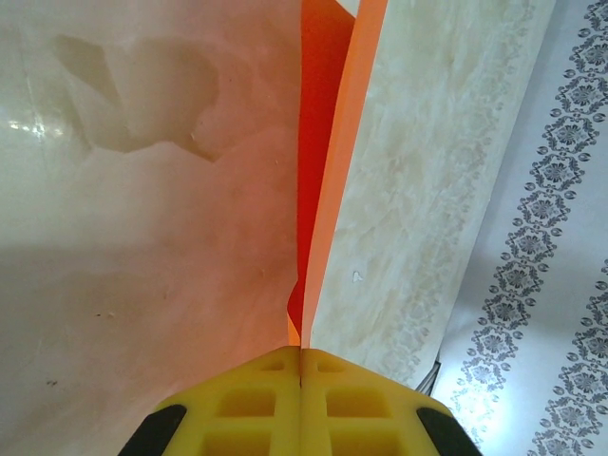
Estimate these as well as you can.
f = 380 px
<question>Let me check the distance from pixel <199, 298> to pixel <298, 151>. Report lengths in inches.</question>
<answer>2.5 inches</answer>
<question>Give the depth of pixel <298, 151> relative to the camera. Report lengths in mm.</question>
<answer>137 millimeters</answer>
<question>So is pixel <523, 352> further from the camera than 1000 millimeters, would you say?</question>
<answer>no</answer>
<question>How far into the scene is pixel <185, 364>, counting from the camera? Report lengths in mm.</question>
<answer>122 millimeters</answer>
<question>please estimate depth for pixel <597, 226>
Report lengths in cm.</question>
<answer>54.6 centimeters</answer>
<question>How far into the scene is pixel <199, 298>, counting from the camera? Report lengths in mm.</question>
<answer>118 millimeters</answer>
